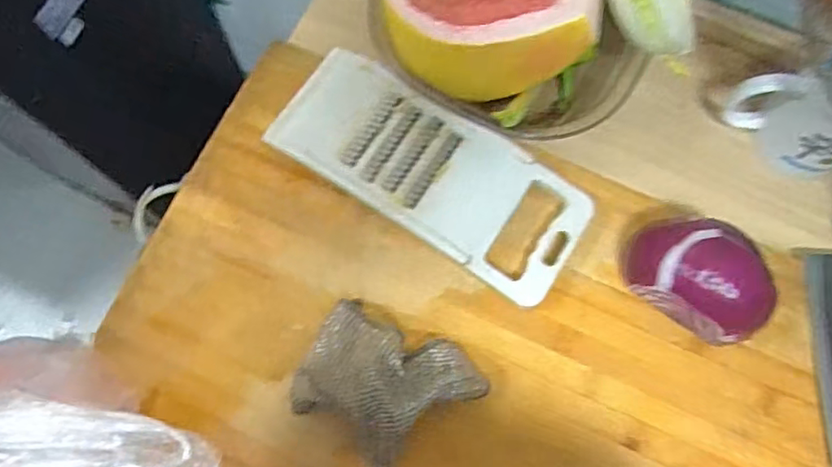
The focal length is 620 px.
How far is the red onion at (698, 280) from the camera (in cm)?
46.3
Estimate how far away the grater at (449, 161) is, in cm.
50.0
